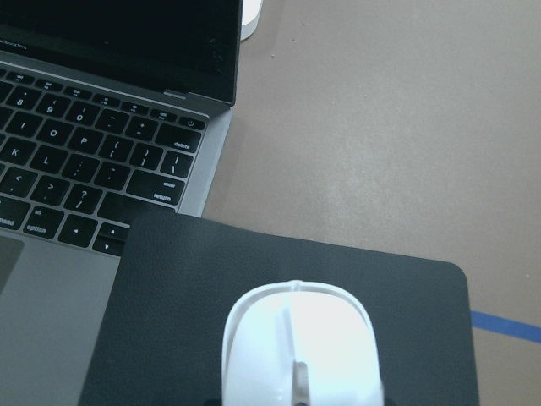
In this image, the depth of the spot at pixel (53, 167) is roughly 0.233 m.
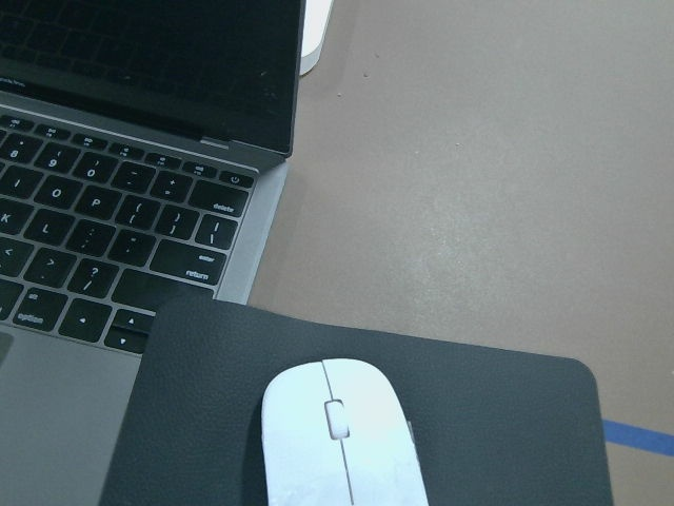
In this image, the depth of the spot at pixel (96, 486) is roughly 0.181 m.
